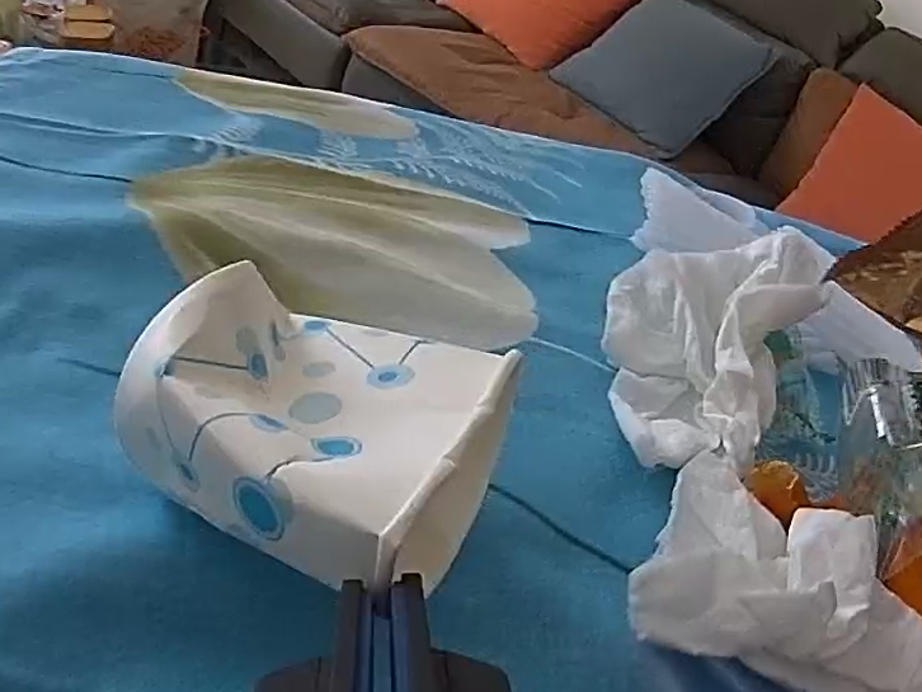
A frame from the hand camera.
### Sliding the camera sideways to get the crushed white paper cup out of the shot quickest, which way should it move, right or left?
right

### Taking x to grow rightward, would the offset dx = x_centre - x_object for the crushed white paper cup be positive or negative?
positive

